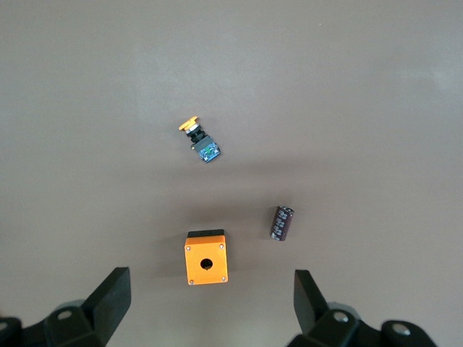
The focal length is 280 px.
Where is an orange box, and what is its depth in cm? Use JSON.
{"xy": [205, 246], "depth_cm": 49.6}
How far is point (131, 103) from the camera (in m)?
0.495
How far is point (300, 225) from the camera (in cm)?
56.0
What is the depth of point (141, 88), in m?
0.491
